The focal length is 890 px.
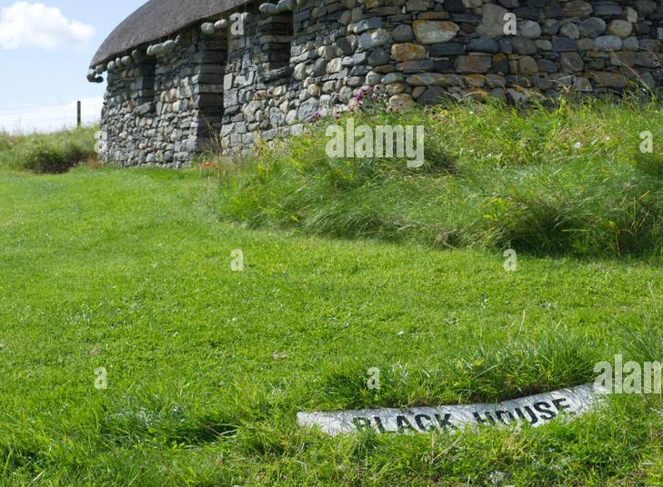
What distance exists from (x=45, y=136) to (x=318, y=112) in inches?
660

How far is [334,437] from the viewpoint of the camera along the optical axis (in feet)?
12.8

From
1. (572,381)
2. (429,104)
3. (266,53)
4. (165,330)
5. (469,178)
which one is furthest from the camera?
(266,53)

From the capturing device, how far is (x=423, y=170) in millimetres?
8865

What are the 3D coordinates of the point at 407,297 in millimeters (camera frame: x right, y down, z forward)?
(522, 366, 6043)

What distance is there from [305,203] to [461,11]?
423 cm

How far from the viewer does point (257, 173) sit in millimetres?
10132

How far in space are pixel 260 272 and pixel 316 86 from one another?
252 inches

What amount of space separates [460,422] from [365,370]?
1.97 ft

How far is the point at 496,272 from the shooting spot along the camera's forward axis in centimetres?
661

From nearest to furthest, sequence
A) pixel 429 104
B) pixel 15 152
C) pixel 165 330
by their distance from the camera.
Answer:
pixel 165 330, pixel 429 104, pixel 15 152

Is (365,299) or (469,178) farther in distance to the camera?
(469,178)

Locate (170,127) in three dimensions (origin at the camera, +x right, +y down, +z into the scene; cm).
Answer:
(-329, -238, 1816)

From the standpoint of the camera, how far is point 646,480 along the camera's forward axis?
11.6 feet

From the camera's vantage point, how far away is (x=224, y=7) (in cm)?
1503

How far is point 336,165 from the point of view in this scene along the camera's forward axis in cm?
916

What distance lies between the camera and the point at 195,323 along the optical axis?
573 centimetres

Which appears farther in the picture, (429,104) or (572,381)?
(429,104)

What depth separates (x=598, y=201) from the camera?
24.0 ft

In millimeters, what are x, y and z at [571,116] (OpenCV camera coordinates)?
(2583, -1363, 9346)

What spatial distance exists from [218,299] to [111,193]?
7114mm

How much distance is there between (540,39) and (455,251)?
580 centimetres

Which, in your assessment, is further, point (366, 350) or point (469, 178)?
point (469, 178)
